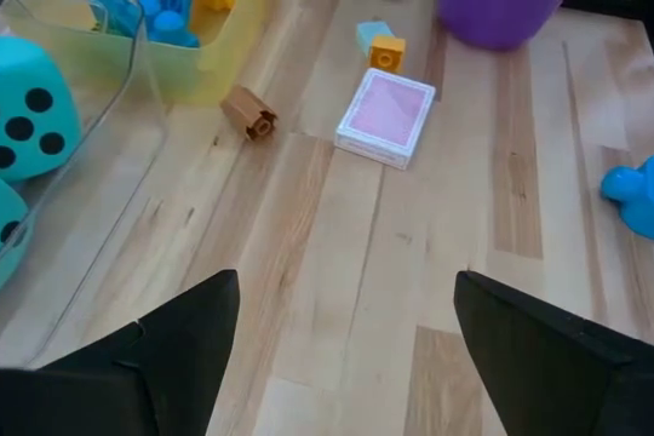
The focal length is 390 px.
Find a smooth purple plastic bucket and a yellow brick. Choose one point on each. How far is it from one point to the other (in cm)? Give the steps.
Smooth purple plastic bucket: pixel (495, 24), depth ≈ 39.1 cm
Yellow brick: pixel (388, 47), depth ≈ 37.2 cm
Gap in the image plane ≈ 11.7 cm
Depth gap = 39.1 - 37.2 = 1.9 cm
Straight-line distance = √(gap in the image plane² + depth gap²) = √(11.7² + 1.9²) = 11.9 cm
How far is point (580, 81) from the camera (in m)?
0.407
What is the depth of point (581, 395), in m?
0.063
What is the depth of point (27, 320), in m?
0.255
